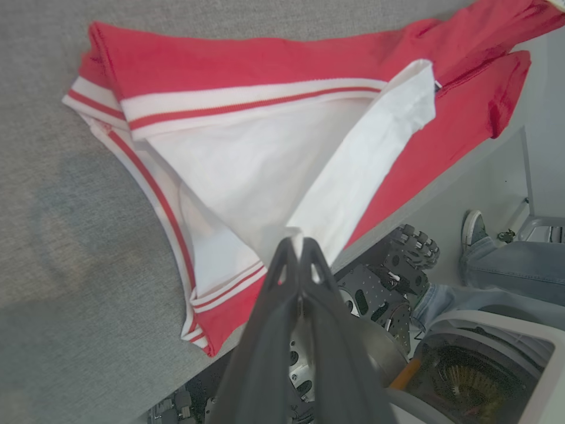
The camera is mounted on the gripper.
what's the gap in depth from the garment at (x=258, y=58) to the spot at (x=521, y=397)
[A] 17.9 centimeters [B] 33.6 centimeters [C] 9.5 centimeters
C
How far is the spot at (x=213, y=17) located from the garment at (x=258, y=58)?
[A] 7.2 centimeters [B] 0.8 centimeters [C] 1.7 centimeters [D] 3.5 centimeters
D
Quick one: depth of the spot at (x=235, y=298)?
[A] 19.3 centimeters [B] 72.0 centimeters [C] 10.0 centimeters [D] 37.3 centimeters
A
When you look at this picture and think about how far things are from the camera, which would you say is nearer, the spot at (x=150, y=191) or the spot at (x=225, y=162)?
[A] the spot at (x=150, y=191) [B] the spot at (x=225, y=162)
B
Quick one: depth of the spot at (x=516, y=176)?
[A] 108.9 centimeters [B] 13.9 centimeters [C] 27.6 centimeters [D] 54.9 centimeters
A
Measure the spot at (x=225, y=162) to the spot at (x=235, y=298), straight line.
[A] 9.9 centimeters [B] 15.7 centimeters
A
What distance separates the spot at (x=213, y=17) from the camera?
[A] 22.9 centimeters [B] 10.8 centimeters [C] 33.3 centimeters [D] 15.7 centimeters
D
